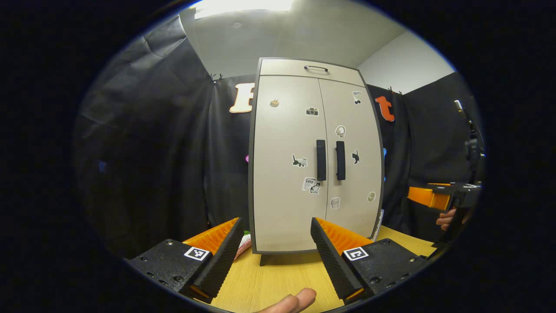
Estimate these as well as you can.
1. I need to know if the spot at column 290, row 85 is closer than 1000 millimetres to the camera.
Yep
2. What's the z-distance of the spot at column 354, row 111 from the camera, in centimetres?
47.3 centimetres
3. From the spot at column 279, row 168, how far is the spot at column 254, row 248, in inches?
14.2 inches
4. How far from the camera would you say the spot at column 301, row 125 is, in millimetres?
458 millimetres
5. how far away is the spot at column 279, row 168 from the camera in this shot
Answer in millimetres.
440 millimetres
